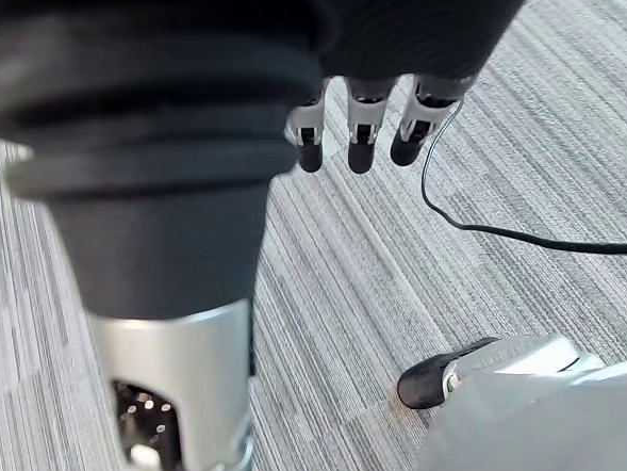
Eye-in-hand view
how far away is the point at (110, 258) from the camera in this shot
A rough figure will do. 2 in
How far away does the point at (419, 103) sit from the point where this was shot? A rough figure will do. 5 in
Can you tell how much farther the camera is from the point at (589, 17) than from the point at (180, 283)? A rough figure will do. 22 in
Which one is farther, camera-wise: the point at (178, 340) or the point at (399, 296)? the point at (399, 296)
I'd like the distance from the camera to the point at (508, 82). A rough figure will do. 25 in
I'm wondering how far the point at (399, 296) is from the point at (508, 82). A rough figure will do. 18 in
